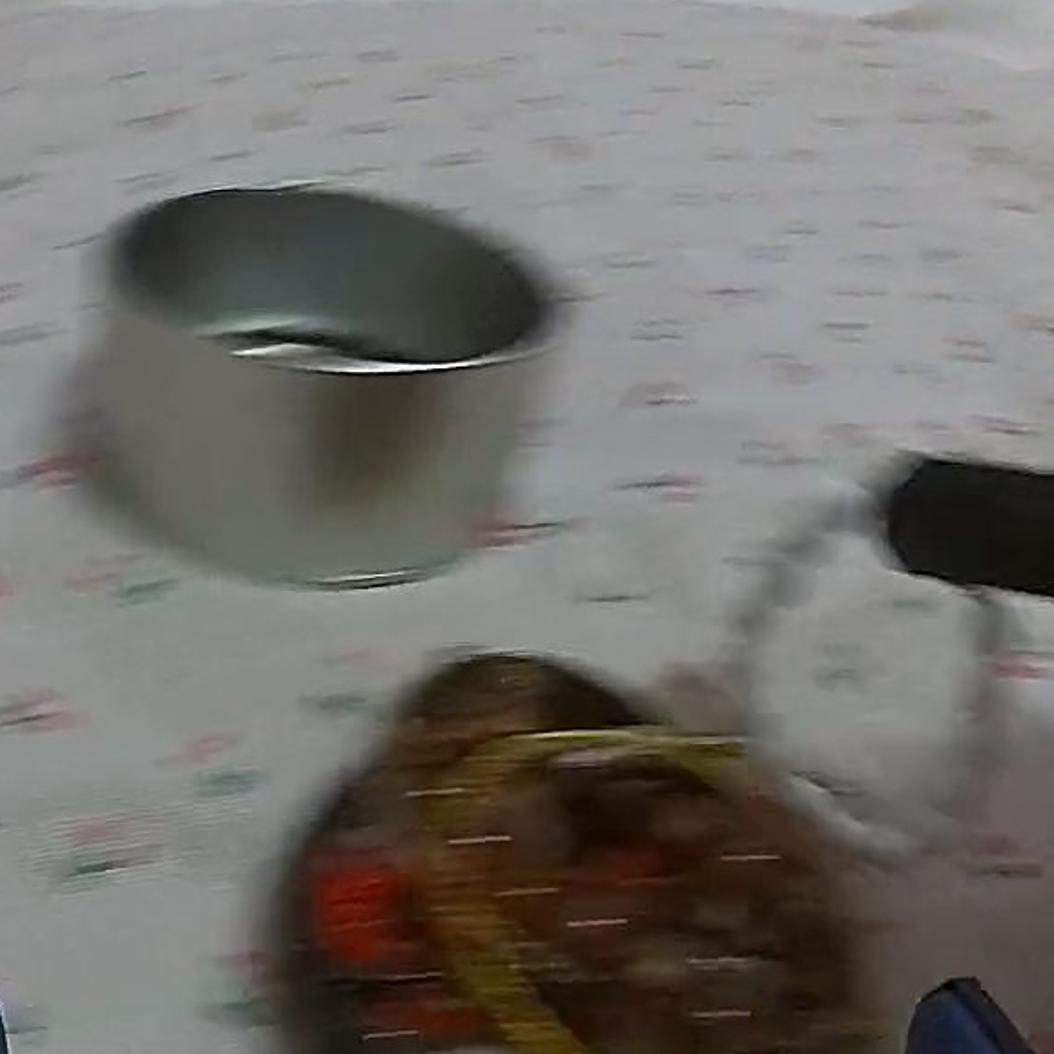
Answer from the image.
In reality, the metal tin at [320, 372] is 9 centimetres wide.
